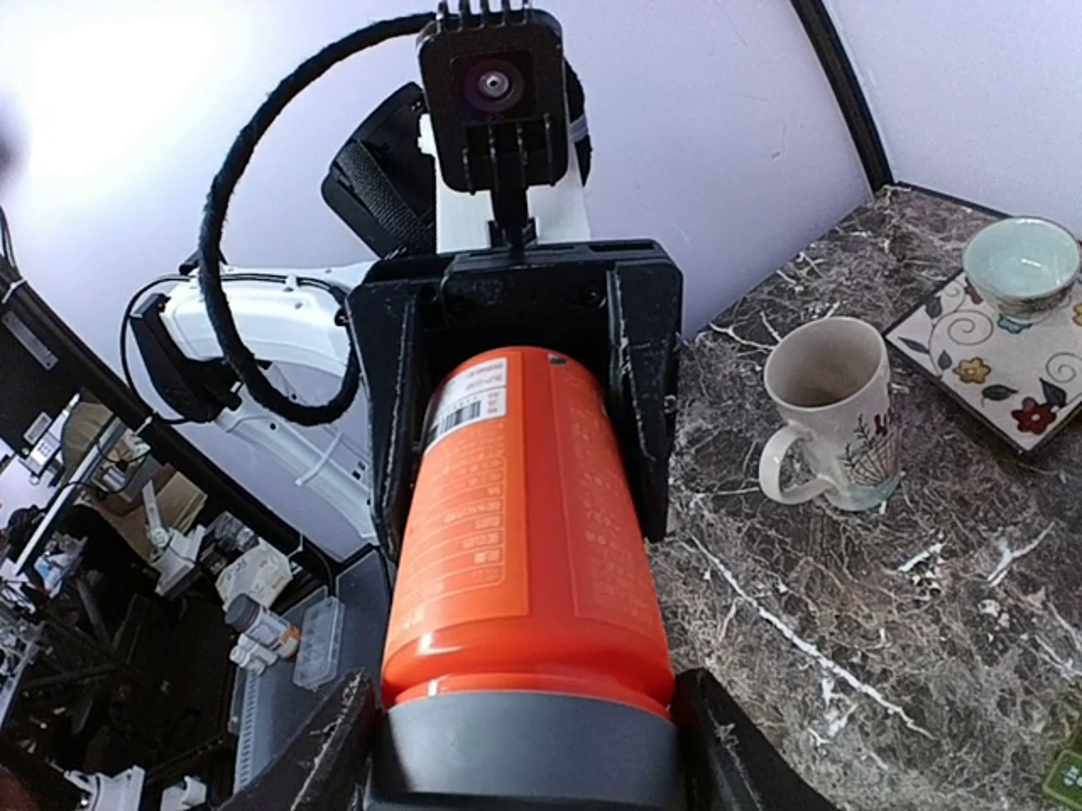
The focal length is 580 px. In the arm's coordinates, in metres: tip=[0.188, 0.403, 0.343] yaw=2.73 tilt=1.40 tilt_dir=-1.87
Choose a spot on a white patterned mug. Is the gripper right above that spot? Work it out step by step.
White patterned mug: pixel (829, 370)
Going straight down, the gripper lands at: (527, 700)
Error right in the image: about 0.124 m
Error up in the image: about 0.292 m
Image right, in the arm's axes = (cos(yaw), sin(yaw)) = (cos(2.73), sin(2.73)) = (-0.916, 0.400)
Image up, in the arm's axes = (-sin(yaw), cos(yaw)) = (-0.400, -0.916)
Move = error right * image right + error up * image up = 0.124 * (-0.916, 0.400) + 0.292 * (-0.400, -0.916) = (-0.230, -0.218) m
Goal = tip + move = (0.188, 0.403) + (-0.230, -0.218) = (-0.042, 0.185) m
Length of the move = sqrt((-0.230)^2 + (-0.218)^2) = 0.317 m
Lined up (within 0.02 m)? 0.317 >= 0.02, so no
